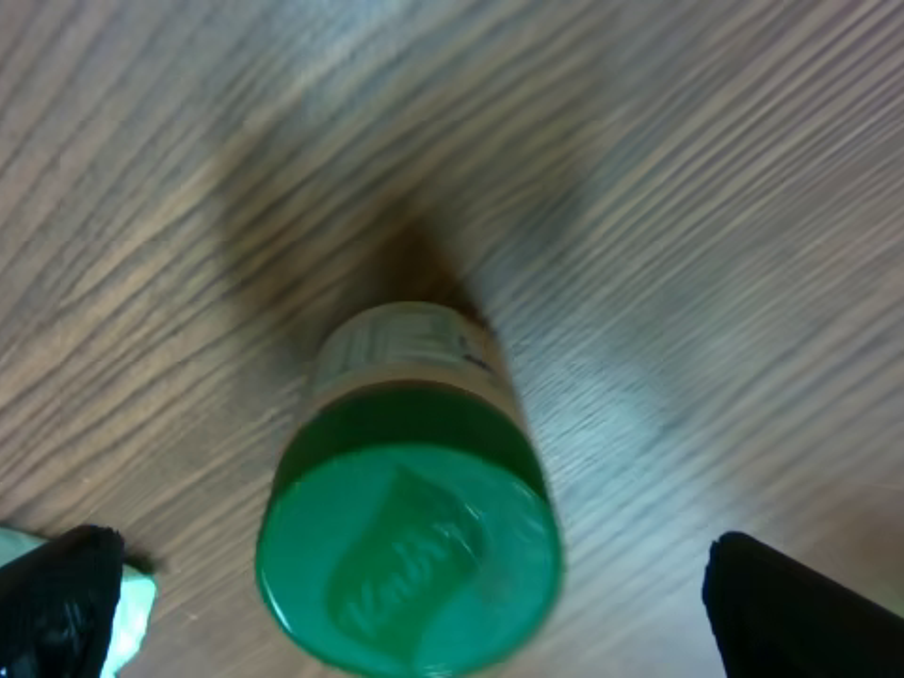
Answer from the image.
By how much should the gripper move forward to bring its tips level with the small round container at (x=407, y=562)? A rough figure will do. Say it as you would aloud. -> two centimetres
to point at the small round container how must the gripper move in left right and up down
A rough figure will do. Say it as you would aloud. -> left by zero centimetres / down by two centimetres
